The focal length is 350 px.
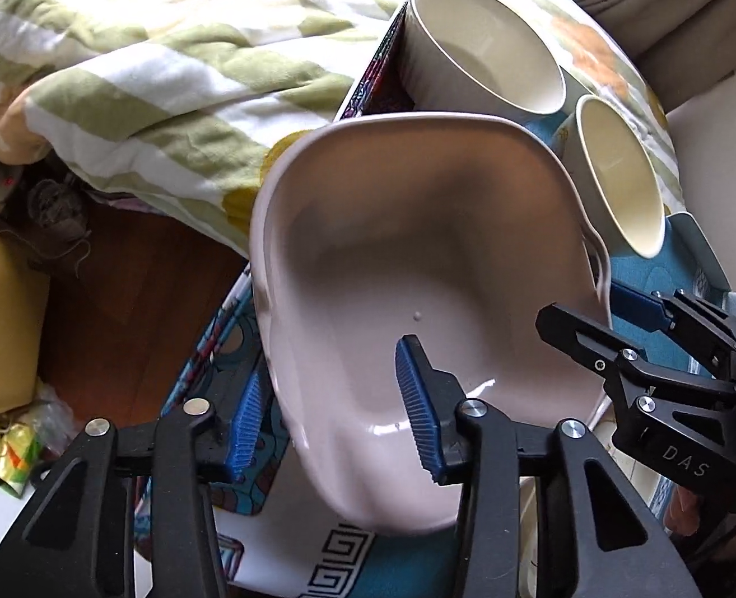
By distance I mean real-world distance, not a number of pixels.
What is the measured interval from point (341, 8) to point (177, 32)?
0.790ft

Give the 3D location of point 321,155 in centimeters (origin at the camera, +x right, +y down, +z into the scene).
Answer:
(-1.6, -4.9, 11.1)

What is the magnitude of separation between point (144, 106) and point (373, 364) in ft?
1.290

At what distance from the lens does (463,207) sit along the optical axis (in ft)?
0.561

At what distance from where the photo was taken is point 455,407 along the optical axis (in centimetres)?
8.4

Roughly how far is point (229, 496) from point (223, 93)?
0.403 m

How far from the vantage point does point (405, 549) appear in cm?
16.1

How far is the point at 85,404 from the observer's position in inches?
27.70

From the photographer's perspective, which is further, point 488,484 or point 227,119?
point 227,119

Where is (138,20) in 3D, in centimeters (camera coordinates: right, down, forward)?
(-31.3, -38.1, 27.5)

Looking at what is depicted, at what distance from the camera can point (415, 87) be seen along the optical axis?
0.173m

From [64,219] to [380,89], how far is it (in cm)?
93.5

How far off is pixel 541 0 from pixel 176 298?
4.222 ft

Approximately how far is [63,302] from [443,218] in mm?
1045

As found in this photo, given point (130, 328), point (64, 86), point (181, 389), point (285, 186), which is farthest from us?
point (130, 328)

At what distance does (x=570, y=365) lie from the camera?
15.1cm

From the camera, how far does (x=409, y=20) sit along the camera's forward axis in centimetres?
14.4

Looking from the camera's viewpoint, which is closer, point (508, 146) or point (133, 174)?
point (508, 146)

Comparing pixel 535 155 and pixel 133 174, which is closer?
pixel 535 155

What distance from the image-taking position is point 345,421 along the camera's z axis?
14.6 cm

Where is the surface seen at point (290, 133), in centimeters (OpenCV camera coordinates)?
(-9.1, -19.7, 36.9)

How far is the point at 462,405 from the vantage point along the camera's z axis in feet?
0.272

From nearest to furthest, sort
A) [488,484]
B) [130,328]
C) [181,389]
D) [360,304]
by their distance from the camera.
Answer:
[488,484]
[181,389]
[360,304]
[130,328]
